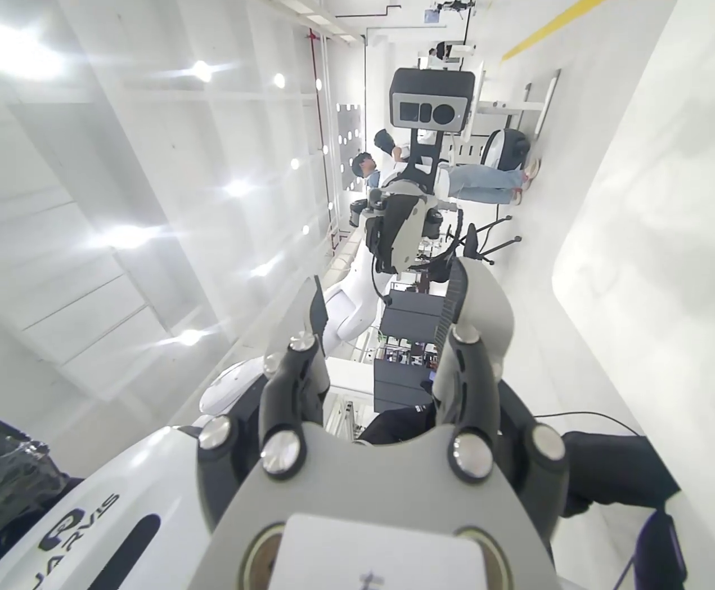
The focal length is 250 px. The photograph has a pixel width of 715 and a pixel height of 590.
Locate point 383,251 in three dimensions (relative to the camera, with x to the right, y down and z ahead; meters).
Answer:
(0.019, -0.031, 0.174)

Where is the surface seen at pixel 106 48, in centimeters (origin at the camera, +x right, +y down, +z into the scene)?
(-276.6, -274.0, 280.1)

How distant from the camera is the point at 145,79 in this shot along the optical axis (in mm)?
3146

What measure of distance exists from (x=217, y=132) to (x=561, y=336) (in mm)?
5049

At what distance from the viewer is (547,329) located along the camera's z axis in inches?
62.26

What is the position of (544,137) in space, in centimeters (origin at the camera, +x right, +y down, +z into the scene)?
(158.3, -133.2, 187.8)

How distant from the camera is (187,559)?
30.8 cm

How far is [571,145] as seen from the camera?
1498 millimetres

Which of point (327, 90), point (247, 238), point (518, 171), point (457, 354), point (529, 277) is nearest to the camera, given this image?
point (457, 354)

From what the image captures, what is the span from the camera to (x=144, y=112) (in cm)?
314.9

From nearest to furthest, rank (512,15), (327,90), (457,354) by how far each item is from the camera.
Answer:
(457,354), (512,15), (327,90)

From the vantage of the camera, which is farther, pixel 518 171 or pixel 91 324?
pixel 91 324

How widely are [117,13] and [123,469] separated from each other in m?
4.82

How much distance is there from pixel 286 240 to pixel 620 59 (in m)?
5.33

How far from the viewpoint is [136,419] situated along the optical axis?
12.150 ft

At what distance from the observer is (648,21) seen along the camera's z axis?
93.5 centimetres

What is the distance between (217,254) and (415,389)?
151.41 inches

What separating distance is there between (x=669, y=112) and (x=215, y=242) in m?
4.80

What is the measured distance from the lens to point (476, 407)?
65 mm

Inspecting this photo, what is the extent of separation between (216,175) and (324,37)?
4.54 meters

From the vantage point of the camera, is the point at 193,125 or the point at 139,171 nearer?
the point at 139,171

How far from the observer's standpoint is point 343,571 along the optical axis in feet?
0.15

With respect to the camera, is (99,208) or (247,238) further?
(247,238)
